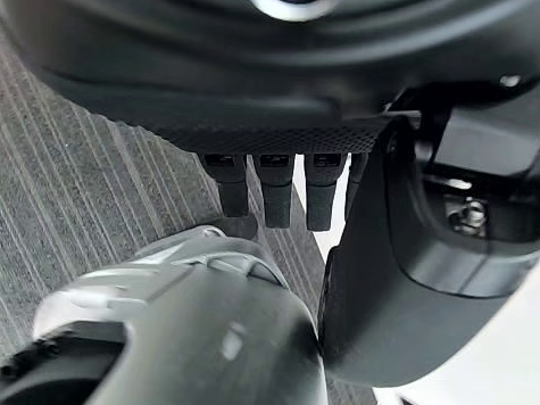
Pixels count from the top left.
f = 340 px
Say whether the point at (484, 60) is located less than 7 cm from the camera that shot this. Return a boolean.
True
what depth is the point at (102, 104) at
Roughly 6.9 cm
How much farther away does the point at (79, 137) sit than the point at (299, 361)?
Roughly 48.9 cm
is the point at (88, 262) more distant from the lens than the point at (73, 389)
Return a boolean.
True
How far from the camera would you say the point at (164, 349) is?
Roughly 10.0 cm
